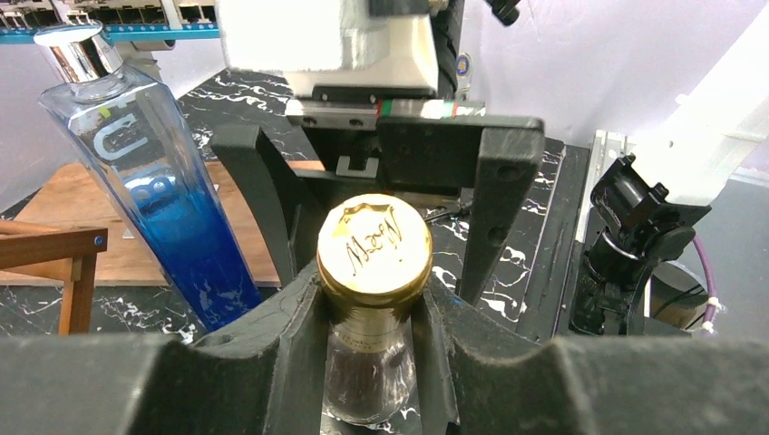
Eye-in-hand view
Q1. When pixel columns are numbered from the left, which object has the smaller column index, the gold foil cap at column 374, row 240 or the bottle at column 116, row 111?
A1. the bottle

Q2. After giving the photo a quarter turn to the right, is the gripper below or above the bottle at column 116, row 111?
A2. below

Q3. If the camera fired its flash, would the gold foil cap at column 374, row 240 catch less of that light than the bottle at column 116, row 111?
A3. no

